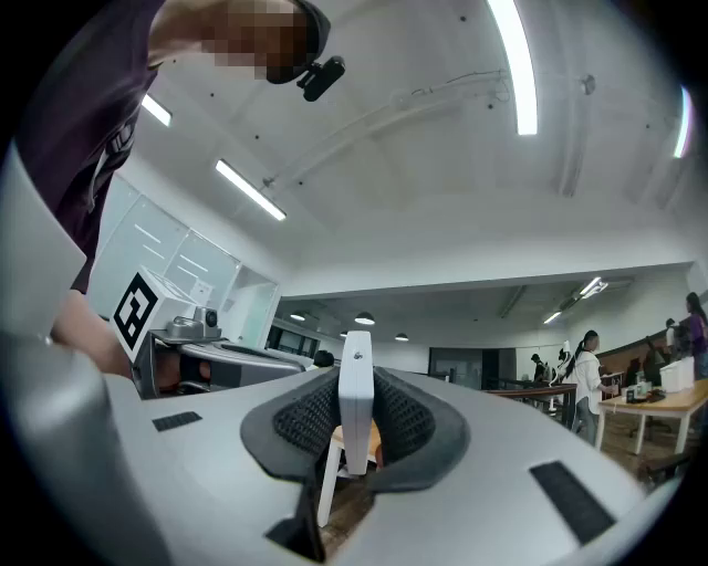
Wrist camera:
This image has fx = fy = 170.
Is point (x=306, y=134) farther from the camera than point (x=434, y=195), or is it the other way around?
point (x=434, y=195)
Find the distance between point (x=385, y=150) and the camera.
roughly 2.25 metres
Give me the range from the camera to point (x=496, y=230).
roughly 1.95 metres
Can you tell how far point (x=287, y=242) is from the camera?
roughly 4.19 metres
Any idea how far point (x=434, y=195) is from point (x=385, y=150)?
roughly 1.20 metres
